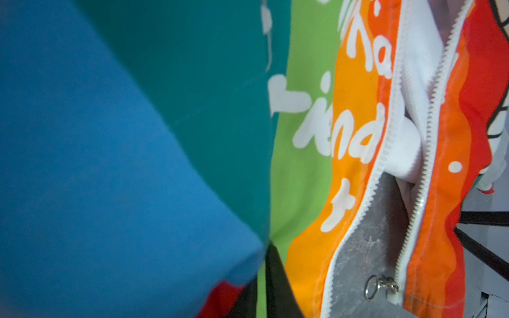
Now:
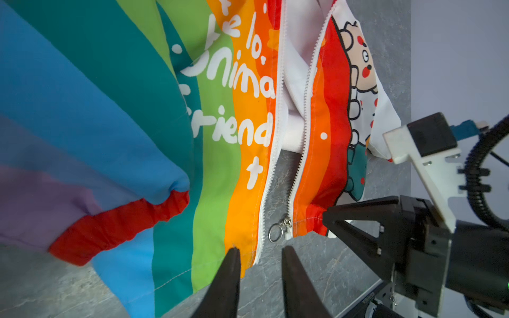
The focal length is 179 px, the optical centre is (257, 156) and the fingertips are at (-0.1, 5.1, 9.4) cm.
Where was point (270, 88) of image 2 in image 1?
[385, 58]
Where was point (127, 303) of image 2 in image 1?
out of view
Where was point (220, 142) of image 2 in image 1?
[306, 151]
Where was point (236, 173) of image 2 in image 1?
[317, 209]
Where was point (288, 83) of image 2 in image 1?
[408, 67]
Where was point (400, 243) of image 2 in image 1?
out of view
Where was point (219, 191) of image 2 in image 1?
[283, 231]
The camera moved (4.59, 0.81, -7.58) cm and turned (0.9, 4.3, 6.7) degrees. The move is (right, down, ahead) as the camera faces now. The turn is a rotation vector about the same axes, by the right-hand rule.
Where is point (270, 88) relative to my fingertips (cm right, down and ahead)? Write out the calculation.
Match in image 1: (385, 58)
Lens distortion: small
With the camera's turn undone = (385, 58) rotated by (-0.9, -4.3, -6.7) degrees = (354, 53)
Disparity in x = 354 − 270 = 84 px
Pixels from centre = 354 − 257 = 97 px
Depth = (focal length × move right − pixels from centre × move ahead) ÷ disparity = (179 × 4.59 − 97 × (-7.58)) ÷ 84 = (821.61 − (-735.26)) ÷ 84 = 1556.87 ÷ 84 = 18.5 cm
Right of the camera ≈ 1.3 cm
Down from the camera ≈ -6.6 cm
From the fingertips = (right, down, depth) − fingertips = (1.3, -6.6, 18.5) − (-0.1, 5.1, 9.4) = (1.4, -11.7, 9.1) cm
If I closed now, would that point be between the fingertips? no
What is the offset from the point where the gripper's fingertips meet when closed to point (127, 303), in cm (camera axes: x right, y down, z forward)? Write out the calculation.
Match in image 1: out of view, so can't triangulate
Depth by eye ≈ 12.7 cm
Right of the camera ≈ -9.3 cm
Down from the camera ≈ 9.8 cm
From the fingertips = (right, down, depth) − fingertips = (-9.3, 9.8, 12.7) − (-0.1, 5.1, 9.4) = (-9.2, 4.7, 3.3) cm
If I closed now, would that point be between the fingertips? no
